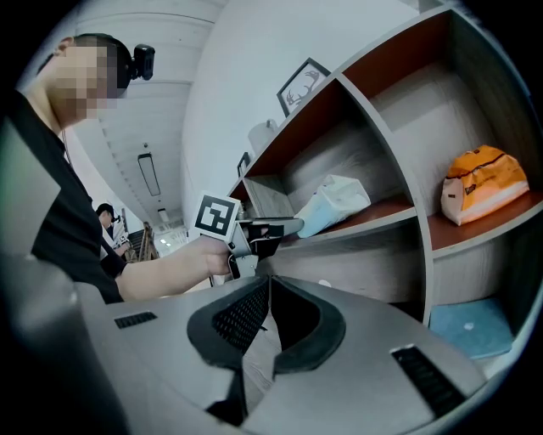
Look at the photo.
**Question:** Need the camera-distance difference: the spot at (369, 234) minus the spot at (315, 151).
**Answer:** -1.9 inches.

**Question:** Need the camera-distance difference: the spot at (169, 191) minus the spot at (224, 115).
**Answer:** 83.8 inches.

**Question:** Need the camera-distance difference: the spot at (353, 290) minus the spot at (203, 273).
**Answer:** 5.3 inches.

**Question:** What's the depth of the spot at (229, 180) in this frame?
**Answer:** 27.1 inches.

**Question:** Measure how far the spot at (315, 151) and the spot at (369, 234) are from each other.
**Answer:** 9.8 inches.

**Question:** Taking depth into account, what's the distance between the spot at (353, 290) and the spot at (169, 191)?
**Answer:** 148.8 inches.

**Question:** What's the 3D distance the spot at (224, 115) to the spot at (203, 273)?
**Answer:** 29.7 inches.

